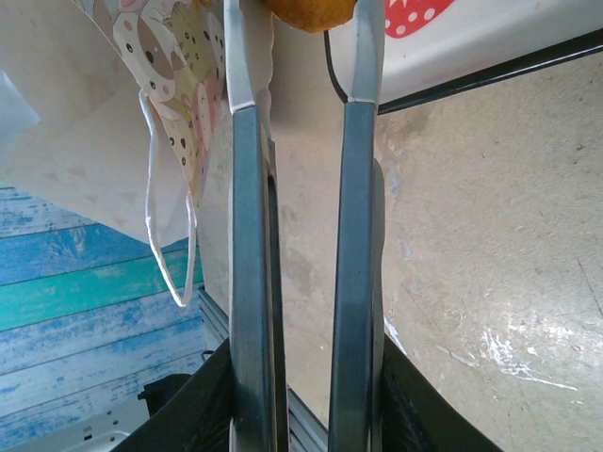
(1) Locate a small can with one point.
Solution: I can't see the small can here.
(2) Is there a strawberry-print tray in this image?
Solution: Yes.
